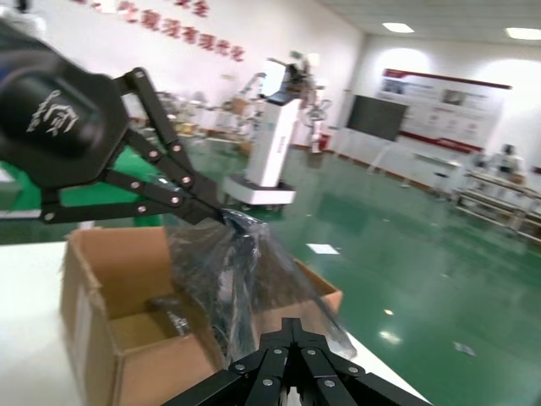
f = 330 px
Which has the larger depth value, the spot at 293,248 or the spot at 471,209?

The spot at 471,209

Camera-to-spot at 470,29 range?

5.24 m

Between the spot at 500,94 and the spot at 505,370, which is nearer the lens?

The spot at 505,370

how far away is the spot at 397,294 from the camera in this shot

2.42 m

how far is it the spot at 500,94 to the spot at 505,370

4.91 m

Compute the depth of the spot at 184,129 in camera coordinates.

5.45 m

what's the real distance the spot at 471,209 to the spot at 470,29

2.90 m

From the spot at 397,294, how far is the spot at 184,129?

4.28 m

